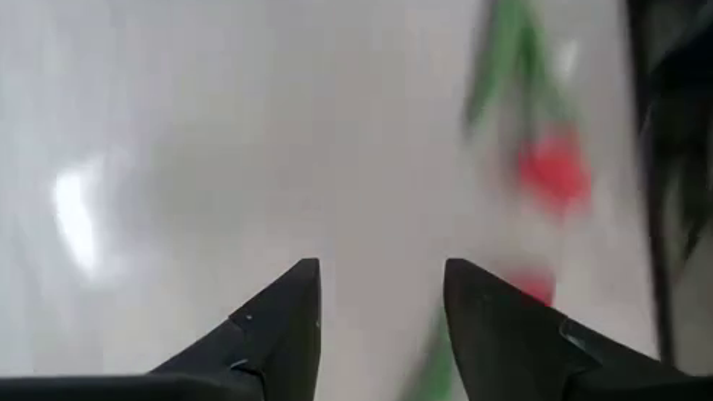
Query: What distance separates the spot at pixel 482,257 from the camera?
Result: approximately 11.9 in
Query: Work out how far the spot at pixel 511,362 is from the spot at pixel 240,291.
Result: approximately 8.0 in
Query: If I'm looking through this camera, how far away is the spot at pixel 240,291?
Result: approximately 10.0 in
